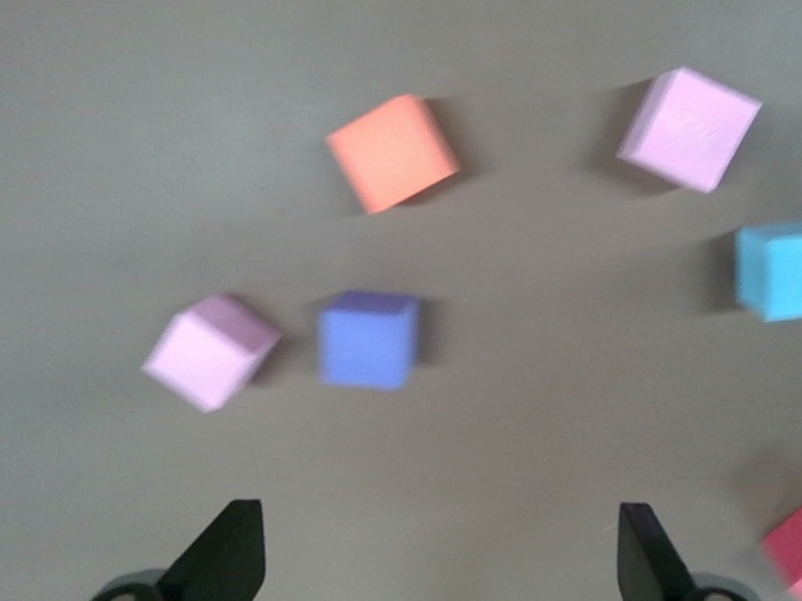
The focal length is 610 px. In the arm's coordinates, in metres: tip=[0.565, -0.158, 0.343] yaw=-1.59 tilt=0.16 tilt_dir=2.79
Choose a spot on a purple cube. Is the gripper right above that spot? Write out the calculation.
Purple cube: at (365, 341)
Where the gripper would land: (487, 283)
Error right in the picture ≈ -0.091 m
Error up in the picture ≈ -0.032 m
Picture right, in the arm's axes = (cos(yaw), sin(yaw)) = (cos(-1.59), sin(-1.59)) = (-0.019, -1.000)
Picture up, in the arm's axes = (-sin(yaw), cos(yaw)) = (1.000, -0.019)
Move = error right * picture right + error up * picture up = -0.091 * (-0.019, -1.000) + (-0.032) * (1.000, -0.019) = (-0.030, 0.092) m
New position = tip + move = (0.565, -0.158) + (-0.030, 0.092) = (0.535, -0.066) m
Length of the move = sqrt((-0.030)^2 + 0.092^2) = 0.097 m
Lined up (within 0.02 m)? 0.097 >= 0.02, so no
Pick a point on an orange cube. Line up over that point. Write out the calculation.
Orange cube: at (390, 153)
Where the gripper would land: (487, 283)
Error right in the picture ≈ -0.063 m
Error up in the picture ≈ 0.106 m
Picture right, in the arm's axes = (cos(yaw), sin(yaw)) = (cos(-1.59), sin(-1.59)) = (-0.019, -1.000)
Picture up, in the arm's axes = (-sin(yaw), cos(yaw)) = (1.000, -0.019)
Move = error right * picture right + error up * picture up = -0.063 * (-0.019, -1.000) + 0.106 * (1.000, -0.019) = (0.107, 0.061) m
New position = tip + move = (0.565, -0.158) + (0.107, 0.061) = (0.672, -0.097) m
Length of the move = sqrt(0.107^2 + 0.061^2) = 0.123 m
Already lined up (within 0.02 m)? 0.123 >= 0.02, so no
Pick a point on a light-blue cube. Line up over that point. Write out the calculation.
Light-blue cube: at (798, 270)
Where the gripper would land: (487, 283)
Error right in the picture ≈ 0.223 m
Error up in the picture ≈ 0.019 m
Picture right, in the arm's axes = (cos(yaw), sin(yaw)) = (cos(-1.59), sin(-1.59)) = (-0.019, -1.000)
Picture up, in the arm's axes = (-sin(yaw), cos(yaw)) = (1.000, -0.019)
Move = error right * picture right + error up * picture up = 0.223 * (-0.019, -1.000) + 0.019 * (1.000, -0.019) = (0.015, -0.223) m
New position = tip + move = (0.565, -0.158) + (0.015, -0.223) = (0.580, -0.381) m
Length of the move = sqrt(0.015^2 + (-0.223)^2) = 0.224 m
Already lined up (within 0.02 m)? 0.224 >= 0.02, so no
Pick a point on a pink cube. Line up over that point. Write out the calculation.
Pink cube: at (209, 352)
Where the gripper would land: (487, 283)
Error right in the picture ≈ -0.215 m
Error up in the picture ≈ -0.040 m
Picture right, in the arm's axes = (cos(yaw), sin(yaw)) = (cos(-1.59), sin(-1.59)) = (-0.019, -1.000)
Picture up, in the arm's axes = (-sin(yaw), cos(yaw)) = (1.000, -0.019)
Move = error right * picture right + error up * picture up = -0.215 * (-0.019, -1.000) + (-0.040) * (1.000, -0.019) = (-0.036, 0.216) m
New position = tip + move = (0.565, -0.158) + (-0.036, 0.216) = (0.529, 0.058) m
Length of the move = sqrt((-0.036)^2 + 0.216^2) = 0.219 m
Already lined up (within 0.02 m)? 0.219 >= 0.02, so no
